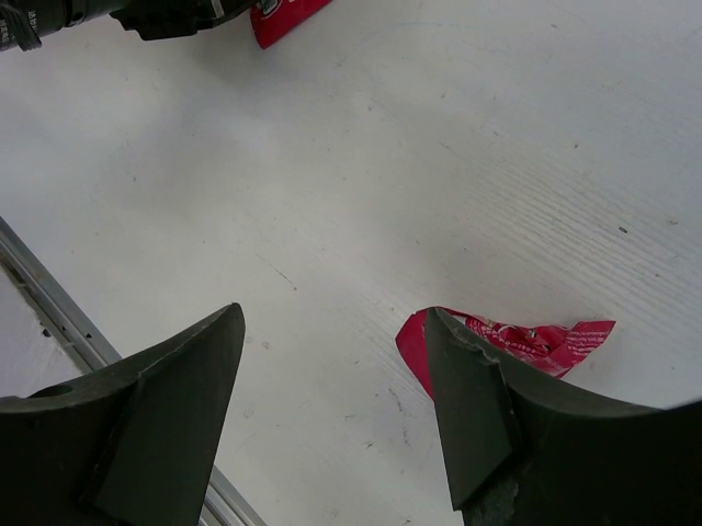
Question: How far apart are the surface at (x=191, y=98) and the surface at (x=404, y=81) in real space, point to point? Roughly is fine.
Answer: Around 18 cm.

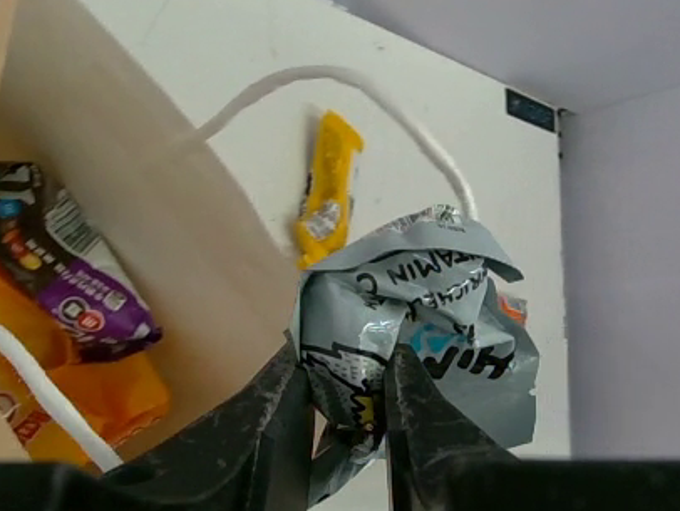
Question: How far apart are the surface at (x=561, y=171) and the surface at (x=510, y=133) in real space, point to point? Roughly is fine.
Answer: Around 16 cm.

